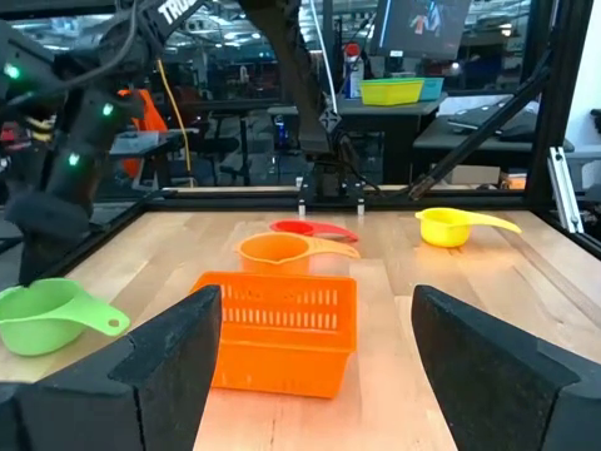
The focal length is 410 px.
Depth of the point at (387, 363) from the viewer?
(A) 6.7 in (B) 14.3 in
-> (B)
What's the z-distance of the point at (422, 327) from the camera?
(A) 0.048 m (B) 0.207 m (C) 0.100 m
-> (C)
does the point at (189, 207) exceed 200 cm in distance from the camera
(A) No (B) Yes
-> (A)
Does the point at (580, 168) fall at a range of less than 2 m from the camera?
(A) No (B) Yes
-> (B)
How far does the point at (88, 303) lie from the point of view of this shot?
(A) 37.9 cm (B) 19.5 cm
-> (A)
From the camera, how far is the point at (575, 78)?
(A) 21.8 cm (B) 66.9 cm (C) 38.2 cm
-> (B)
